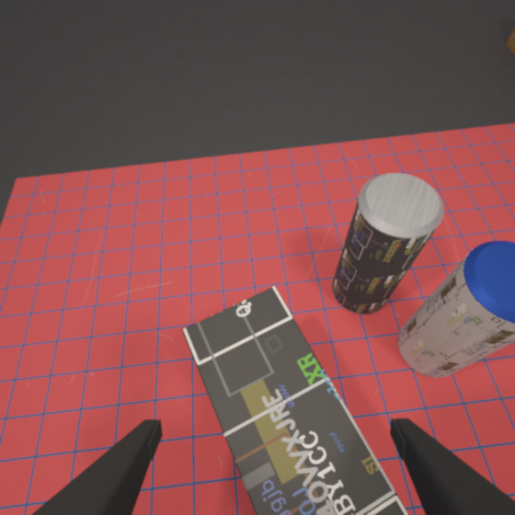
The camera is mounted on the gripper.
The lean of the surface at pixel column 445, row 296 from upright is 0°.
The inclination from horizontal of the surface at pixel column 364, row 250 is 90°.
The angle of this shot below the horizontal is 59°.
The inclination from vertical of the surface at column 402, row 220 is 90°.
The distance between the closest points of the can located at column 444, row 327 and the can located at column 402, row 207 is 2.3 cm.
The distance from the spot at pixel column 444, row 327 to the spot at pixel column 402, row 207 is 8.3 cm.
